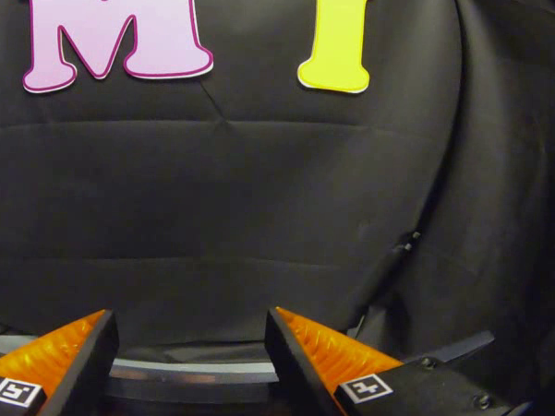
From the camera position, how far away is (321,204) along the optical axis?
2.187 feet

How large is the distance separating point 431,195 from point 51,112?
931 mm

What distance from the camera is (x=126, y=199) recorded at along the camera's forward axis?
533 mm

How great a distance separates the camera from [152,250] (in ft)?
2.014

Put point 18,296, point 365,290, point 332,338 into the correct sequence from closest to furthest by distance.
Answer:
point 332,338
point 18,296
point 365,290

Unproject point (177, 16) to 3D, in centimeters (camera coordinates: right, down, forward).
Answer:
(-14.2, -37.6, 38.2)

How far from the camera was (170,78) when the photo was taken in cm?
44.0

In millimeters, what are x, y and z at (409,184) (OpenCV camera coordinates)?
(352, -62, 719)

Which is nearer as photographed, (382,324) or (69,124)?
(69,124)

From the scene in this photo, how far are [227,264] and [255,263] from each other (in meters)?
0.067

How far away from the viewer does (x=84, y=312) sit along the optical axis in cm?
66.8

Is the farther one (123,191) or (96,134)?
(123,191)

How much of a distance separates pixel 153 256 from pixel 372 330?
32.94 inches

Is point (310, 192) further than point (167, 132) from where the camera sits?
Yes

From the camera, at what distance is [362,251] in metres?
0.793

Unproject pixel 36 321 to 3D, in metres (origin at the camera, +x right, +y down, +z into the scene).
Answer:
(-0.723, 0.445, 0.644)

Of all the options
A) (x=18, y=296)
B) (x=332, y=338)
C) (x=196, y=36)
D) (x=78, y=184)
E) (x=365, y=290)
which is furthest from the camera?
(x=365, y=290)

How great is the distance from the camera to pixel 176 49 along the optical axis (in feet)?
1.362

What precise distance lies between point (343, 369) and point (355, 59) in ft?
1.963

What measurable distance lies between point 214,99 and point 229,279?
487mm

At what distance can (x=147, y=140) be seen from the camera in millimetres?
486

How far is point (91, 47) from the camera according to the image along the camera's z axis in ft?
1.188

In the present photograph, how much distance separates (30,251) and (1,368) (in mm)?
674
